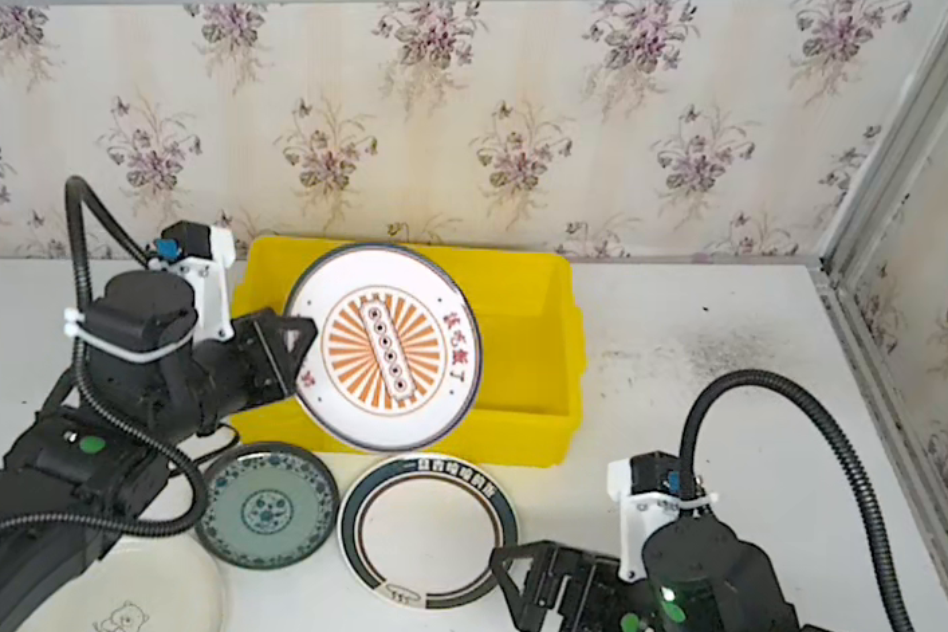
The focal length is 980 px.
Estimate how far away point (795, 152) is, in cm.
118.5
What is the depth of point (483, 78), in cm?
111.9
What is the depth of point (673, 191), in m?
1.24
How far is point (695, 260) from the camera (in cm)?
128.5
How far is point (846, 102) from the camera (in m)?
1.13
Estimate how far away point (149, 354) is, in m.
0.60
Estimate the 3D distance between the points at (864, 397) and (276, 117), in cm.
75.8
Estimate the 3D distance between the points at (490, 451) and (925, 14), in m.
0.66
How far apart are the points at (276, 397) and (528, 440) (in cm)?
41.4
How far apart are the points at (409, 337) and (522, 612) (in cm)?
25.7
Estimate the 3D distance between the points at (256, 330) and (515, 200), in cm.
64.0
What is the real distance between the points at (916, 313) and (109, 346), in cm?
99.6
